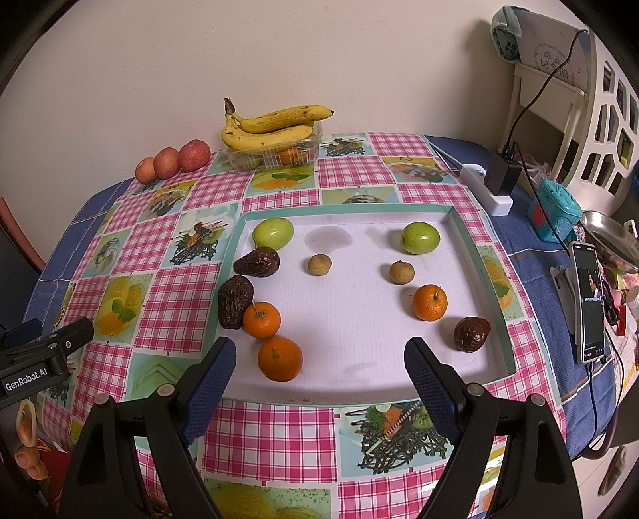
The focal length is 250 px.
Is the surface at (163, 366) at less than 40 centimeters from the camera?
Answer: yes
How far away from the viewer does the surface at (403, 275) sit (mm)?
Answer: about 245 millimeters
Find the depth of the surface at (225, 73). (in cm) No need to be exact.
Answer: about 38 centimeters
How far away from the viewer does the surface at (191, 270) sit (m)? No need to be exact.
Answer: about 0.30 meters
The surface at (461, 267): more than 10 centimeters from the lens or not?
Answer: yes
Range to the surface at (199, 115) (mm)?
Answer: about 460 millimeters
